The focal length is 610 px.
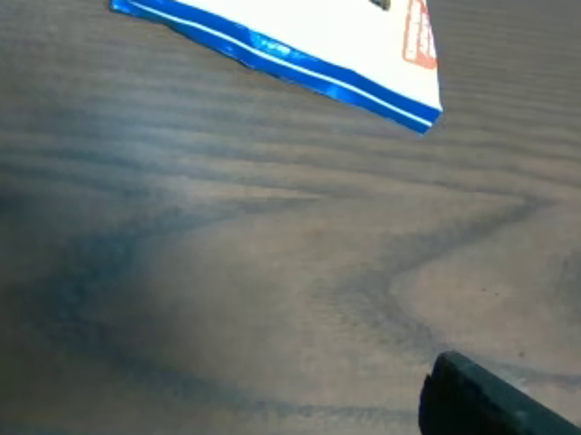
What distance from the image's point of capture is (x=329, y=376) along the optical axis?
21.1cm

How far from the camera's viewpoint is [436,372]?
0.098m

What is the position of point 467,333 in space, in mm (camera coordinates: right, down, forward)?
(63, 42, 242)

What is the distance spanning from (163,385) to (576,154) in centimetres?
21.9

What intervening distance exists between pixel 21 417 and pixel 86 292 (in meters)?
0.040

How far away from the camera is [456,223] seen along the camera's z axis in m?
0.257

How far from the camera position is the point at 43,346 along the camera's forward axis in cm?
17.3

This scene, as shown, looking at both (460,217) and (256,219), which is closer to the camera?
(256,219)

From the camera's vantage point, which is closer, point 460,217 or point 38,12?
point 38,12

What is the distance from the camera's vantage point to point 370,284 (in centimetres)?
23.0

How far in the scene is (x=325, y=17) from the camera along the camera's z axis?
0.752 ft

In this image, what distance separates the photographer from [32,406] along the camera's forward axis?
16.7 centimetres

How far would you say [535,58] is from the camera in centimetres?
31.4

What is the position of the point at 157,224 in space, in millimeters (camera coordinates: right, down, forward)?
(-45, 3, 201)

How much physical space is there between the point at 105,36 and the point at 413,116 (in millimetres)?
126

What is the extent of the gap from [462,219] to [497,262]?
0.070 ft

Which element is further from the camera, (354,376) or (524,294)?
(524,294)

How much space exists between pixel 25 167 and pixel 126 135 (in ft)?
0.121

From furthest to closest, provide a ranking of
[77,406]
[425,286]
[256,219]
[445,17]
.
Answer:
[445,17], [425,286], [256,219], [77,406]

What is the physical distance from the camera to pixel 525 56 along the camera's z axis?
0.311m

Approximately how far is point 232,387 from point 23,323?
0.223 ft

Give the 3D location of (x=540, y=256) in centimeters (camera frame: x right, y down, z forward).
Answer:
(10.0, 1.5, 27.0)

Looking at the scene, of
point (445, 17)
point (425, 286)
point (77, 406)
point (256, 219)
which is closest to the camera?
point (77, 406)
